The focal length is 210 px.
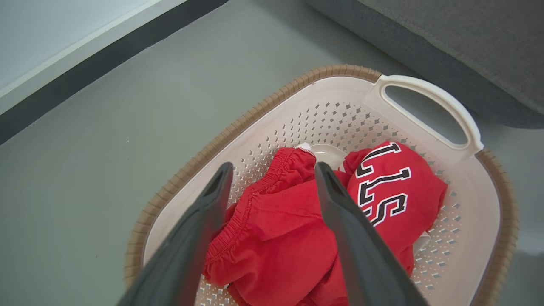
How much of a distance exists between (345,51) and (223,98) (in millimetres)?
266

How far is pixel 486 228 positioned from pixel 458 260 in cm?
3.7

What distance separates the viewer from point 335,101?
0.796 ft

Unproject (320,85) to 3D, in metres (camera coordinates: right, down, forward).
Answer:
(0.051, -0.083, 0.219)

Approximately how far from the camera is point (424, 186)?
21.5cm

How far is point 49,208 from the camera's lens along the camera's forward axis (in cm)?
28.6

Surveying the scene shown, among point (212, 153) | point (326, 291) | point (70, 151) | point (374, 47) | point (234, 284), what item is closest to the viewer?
point (212, 153)

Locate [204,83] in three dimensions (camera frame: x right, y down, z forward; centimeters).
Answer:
(-12.7, -14.7, 37.6)

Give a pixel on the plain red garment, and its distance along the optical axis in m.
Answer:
(276, 229), 0.218 m

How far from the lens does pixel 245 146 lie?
0.679ft

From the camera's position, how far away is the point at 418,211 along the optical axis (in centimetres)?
22.0

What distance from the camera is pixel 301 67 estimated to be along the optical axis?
1.306 ft

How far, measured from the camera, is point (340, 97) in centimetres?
23.7

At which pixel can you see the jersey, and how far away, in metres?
(395, 183), 0.219 metres

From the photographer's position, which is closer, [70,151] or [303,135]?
[303,135]

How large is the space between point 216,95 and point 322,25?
28.0cm

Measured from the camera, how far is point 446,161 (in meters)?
0.21

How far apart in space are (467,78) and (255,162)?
323 millimetres

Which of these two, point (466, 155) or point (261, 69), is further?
point (261, 69)

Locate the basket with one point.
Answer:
[255, 110]
